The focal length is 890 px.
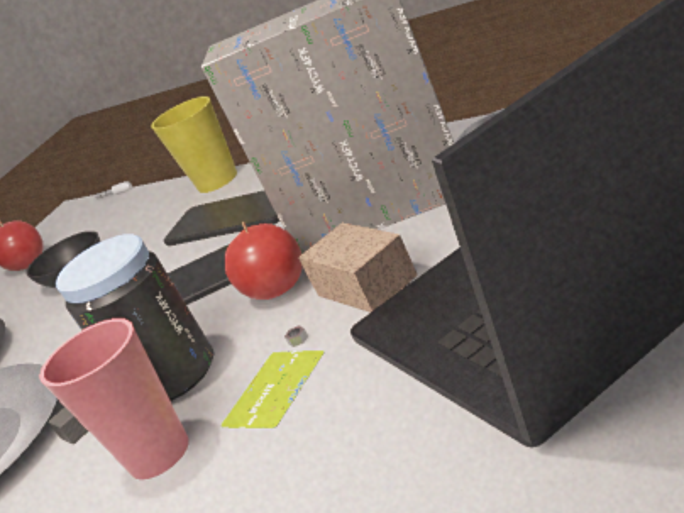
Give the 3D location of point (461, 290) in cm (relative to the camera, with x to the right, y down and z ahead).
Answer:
(9.1, 2.6, 67.7)

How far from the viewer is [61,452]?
738mm

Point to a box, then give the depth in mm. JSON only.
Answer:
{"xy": [358, 266], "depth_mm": 708}

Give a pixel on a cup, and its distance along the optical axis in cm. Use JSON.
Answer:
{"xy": [117, 397], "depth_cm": 61.6}

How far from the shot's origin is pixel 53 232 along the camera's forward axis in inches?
48.25

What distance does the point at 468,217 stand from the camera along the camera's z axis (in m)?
0.43

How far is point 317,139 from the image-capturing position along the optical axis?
80.0cm

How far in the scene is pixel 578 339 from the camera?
507 mm

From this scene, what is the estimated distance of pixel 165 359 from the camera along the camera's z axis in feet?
2.35

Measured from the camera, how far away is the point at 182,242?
3.305ft

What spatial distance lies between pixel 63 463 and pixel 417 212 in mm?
378

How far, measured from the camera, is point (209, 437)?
67.1 centimetres

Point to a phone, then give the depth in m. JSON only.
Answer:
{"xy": [222, 217], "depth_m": 1.004}

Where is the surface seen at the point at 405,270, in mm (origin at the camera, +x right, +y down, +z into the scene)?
(52, 11, 735)

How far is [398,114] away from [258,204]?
259 millimetres

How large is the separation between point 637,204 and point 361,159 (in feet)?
1.15
